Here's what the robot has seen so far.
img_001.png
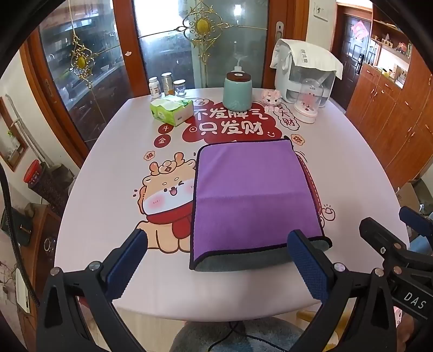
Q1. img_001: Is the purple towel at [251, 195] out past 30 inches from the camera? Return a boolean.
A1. false

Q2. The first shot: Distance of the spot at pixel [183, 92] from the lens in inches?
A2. 28

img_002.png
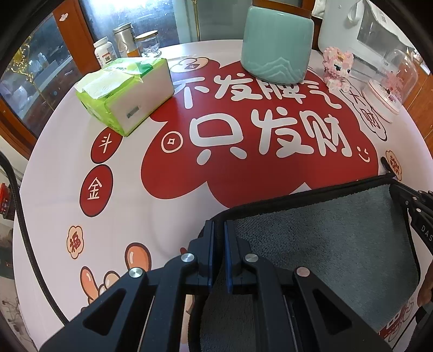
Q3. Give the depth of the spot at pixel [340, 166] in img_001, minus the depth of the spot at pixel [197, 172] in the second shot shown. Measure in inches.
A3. 11

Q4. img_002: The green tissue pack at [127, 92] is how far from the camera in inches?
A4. 6

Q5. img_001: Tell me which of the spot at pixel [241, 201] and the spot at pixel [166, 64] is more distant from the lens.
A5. spot at pixel [166, 64]

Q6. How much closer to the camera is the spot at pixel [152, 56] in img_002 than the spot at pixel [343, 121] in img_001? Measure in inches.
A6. 12

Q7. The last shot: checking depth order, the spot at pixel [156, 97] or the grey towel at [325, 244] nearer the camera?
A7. grey towel at [325, 244]

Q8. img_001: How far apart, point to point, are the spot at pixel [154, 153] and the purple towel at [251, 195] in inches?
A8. 12

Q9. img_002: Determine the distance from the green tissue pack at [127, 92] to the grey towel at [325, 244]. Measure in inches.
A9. 10

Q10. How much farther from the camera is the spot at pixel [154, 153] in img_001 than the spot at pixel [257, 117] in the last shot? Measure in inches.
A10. 11

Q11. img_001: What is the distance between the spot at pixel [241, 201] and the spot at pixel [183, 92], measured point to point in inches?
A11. 24

